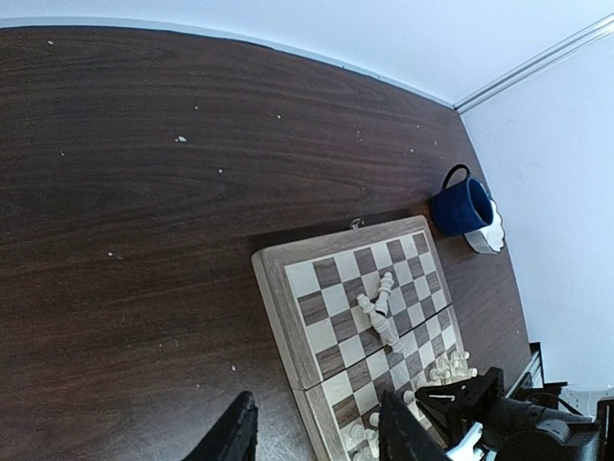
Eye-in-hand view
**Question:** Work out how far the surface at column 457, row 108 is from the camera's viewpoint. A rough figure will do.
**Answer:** 0.82 meters

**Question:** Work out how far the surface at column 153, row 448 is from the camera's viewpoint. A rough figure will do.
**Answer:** 0.21 meters

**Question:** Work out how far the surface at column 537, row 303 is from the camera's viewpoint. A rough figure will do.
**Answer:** 0.71 meters

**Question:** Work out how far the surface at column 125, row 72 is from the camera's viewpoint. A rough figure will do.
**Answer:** 0.29 meters

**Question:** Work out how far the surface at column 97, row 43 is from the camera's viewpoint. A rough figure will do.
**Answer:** 0.27 meters

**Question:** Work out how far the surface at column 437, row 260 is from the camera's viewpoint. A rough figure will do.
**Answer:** 0.47 meters

